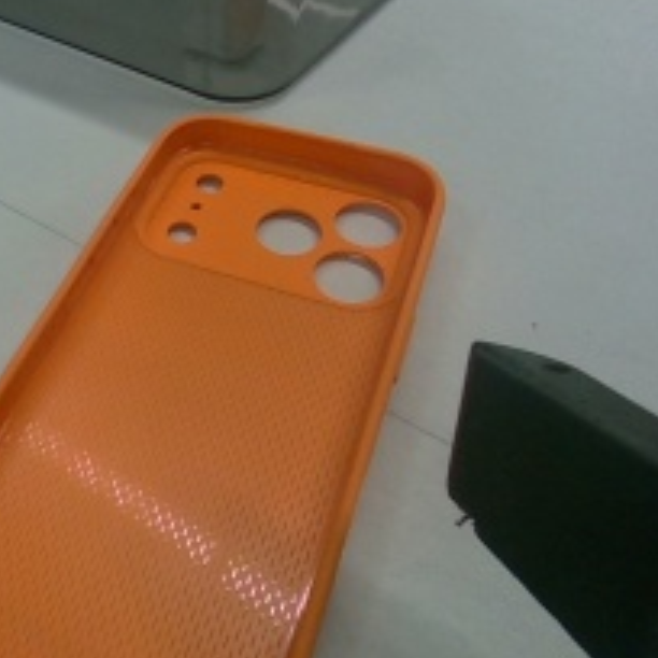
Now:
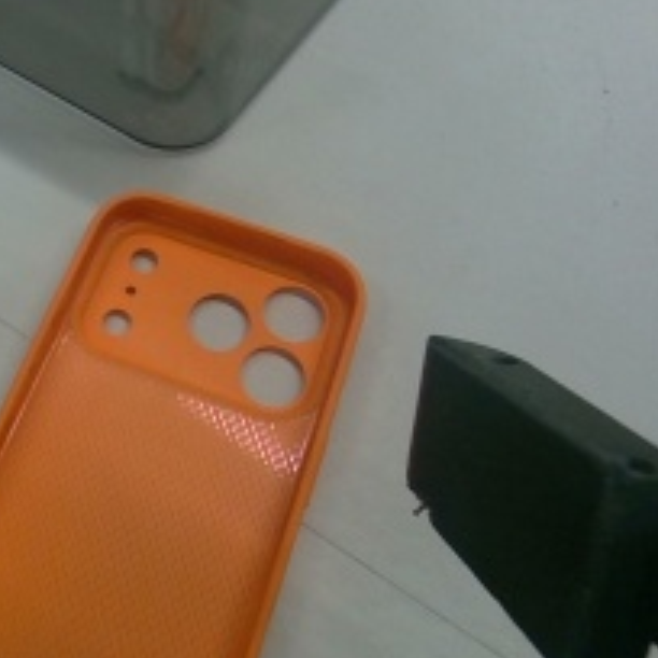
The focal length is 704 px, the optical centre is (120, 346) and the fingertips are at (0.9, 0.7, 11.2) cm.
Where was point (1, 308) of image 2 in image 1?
[61, 225]
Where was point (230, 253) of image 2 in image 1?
[299, 174]
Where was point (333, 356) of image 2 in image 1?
[412, 257]
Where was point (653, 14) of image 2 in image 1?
out of view
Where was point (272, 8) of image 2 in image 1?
out of view
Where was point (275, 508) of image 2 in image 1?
[353, 397]
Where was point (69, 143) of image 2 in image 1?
[135, 102]
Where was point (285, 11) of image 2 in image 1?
out of view
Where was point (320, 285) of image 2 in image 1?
[396, 198]
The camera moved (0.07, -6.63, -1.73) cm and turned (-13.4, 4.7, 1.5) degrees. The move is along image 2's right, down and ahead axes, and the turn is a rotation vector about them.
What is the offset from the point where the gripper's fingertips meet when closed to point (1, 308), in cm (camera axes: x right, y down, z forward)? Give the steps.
In image 1: (61, 225)
Lens distortion: small
Corrected for the turn = (61, 225) rotated by (13.4, -4.7, -1.5) degrees = (-10, 45)
Shift in y = 45 − 308 = -263 px
Pixels from centre = 45 − 346 = -301 px
Depth = (focal length × move down − pixels from centre × move ahead) ÷ shift = (704 × (-6.63) − (-301) × (-1.73)) ÷ (-263) = (-4667.52 − 520.73) ÷ (-263) = -5188.25 ÷ (-263) = 19.7 cm
Right of the camera = (x − centre x) × depth ÷ focal length = (1 − 120) × 19.7 ÷ 704 = -3.3 cm
Down from the camera = (y − centre y) × depth ÷ focal length = (308 − 346) × 19.7 ÷ 704 = -1.1 cm
From the fingertips = (right, down, depth) − fingertips = (-3.3, -1.1, 19.7) − (0.9, 0.7, 11.2) = (-4.2, -1.8, 8.5) cm
Would closing now pinch that exact spot? no
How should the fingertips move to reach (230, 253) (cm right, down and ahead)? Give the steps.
In image 1: (299, 174)
Lens distortion: small
Corrected for the turn = (299, 174) rotated by (13.4, -4.7, -1.5) degrees = (245, -14)
Shift in y = -14 − 253 = -267 px
Pixels from centre = -14 − 346 = -360 px
Depth = (focal length × move down − pixels from centre × move ahead) ÷ shift = (704 × (-6.63) − (-360) × (-1.73)) ÷ (-267) = (-4667.52 − 622.8) ÷ (-267) = -5290.32 ÷ (-267) = 19.8 cm
Right of the camera = (x − centre x) × depth ÷ focal length = (230 − 120) × 19.8 ÷ 704 = 3.1 cm
Down from the camera = (y − centre y) × depth ÷ focal length = (253 − 346) × 19.8 ÷ 704 = -2.6 cm
From the fingertips = (right, down, depth) − fingertips = (3.1, -2.6, 19.8) − (0.9, 0.7, 11.2) = (2.2, -3.3, 8.6) cm
Would closing now pinch that exact spot? no
